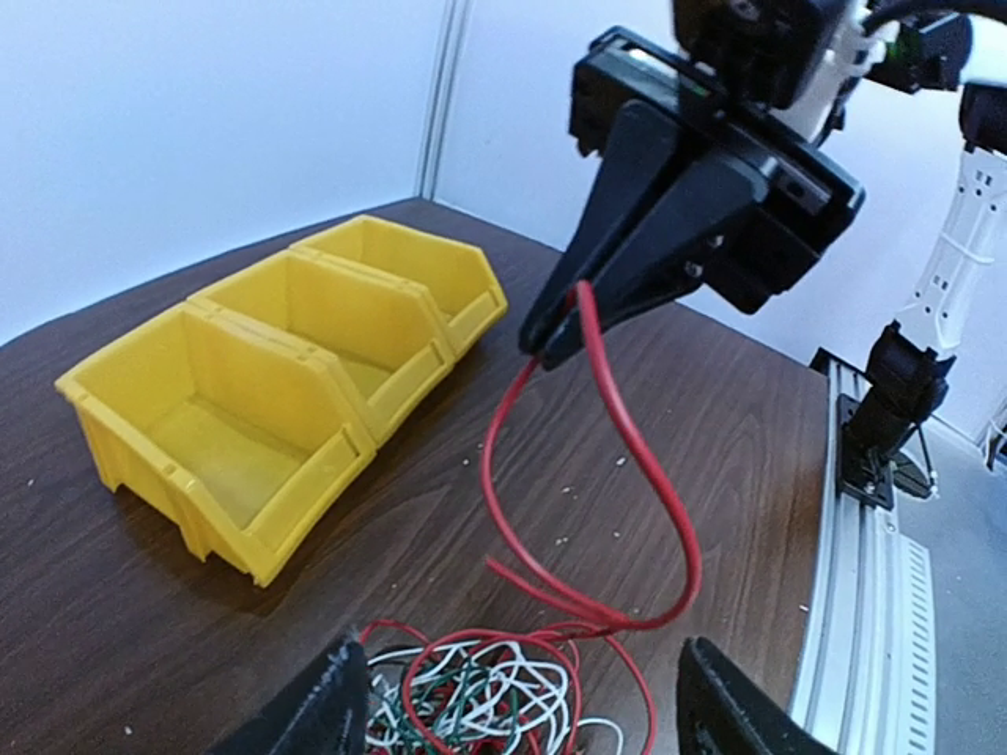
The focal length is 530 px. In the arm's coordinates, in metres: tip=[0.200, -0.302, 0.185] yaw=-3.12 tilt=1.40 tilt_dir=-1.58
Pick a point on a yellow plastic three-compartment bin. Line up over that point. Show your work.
Yellow plastic three-compartment bin: at (239, 409)
Where the gripper would land: below the picture
Gap right in the picture ~ -0.181 m
Gap up in the picture ~ 0.234 m
Picture right, in the arm's axes = (cos(yaw), sin(yaw)) = (cos(-3.12), sin(-3.12)) = (-1.000, -0.022)
Picture up, in the arm's axes = (-sin(yaw), cos(yaw)) = (0.022, -1.000)
Move = gap right * picture right + gap up * picture up = -0.181 * (-1.000, -0.022) + 0.234 * (0.022, -1.000) = (0.186, -0.230) m
New position = tip + move = (0.200, -0.302) + (0.186, -0.230) = (0.386, -0.532) m
Length of the move = sqrt(0.186**2 + (-0.230)**2) = 0.296 m
Lined up before moving (within 0.02 m)? 0.296 >= 0.02, so no
